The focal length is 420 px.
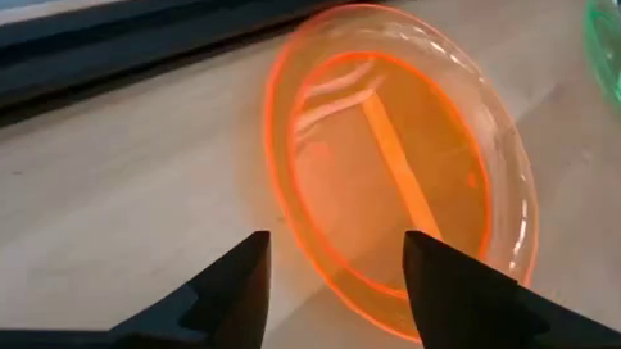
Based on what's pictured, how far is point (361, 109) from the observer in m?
0.195

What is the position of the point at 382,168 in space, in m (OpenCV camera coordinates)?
(0.033, -0.003, 0.191)

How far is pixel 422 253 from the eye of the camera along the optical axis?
0.092m

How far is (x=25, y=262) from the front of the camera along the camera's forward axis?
112 millimetres

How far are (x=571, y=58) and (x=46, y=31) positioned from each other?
1.163 ft

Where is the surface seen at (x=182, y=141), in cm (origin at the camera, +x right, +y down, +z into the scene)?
(-4.5, -1.2, 14.6)

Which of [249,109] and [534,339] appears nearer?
[534,339]

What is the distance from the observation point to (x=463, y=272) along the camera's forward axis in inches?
3.17

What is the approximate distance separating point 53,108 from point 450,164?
17.8cm

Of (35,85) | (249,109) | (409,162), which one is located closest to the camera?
(35,85)

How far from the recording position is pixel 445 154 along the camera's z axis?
0.710 feet

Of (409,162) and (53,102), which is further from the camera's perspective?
(409,162)

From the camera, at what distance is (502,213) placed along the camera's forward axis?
0.225 metres

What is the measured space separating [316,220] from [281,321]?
4.1 cm

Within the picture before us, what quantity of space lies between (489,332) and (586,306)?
0.722 ft

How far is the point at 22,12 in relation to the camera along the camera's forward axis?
0.127 metres

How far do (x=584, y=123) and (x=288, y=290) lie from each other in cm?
27.1

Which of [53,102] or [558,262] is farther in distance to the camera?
[558,262]

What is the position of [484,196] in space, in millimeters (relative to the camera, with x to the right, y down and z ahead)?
(92, 12, 222)

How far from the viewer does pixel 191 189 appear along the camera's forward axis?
143 millimetres

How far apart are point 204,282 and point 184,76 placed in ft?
0.334

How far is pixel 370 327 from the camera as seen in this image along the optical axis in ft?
0.531

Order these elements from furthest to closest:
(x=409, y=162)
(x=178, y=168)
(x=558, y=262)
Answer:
(x=558, y=262) > (x=409, y=162) > (x=178, y=168)
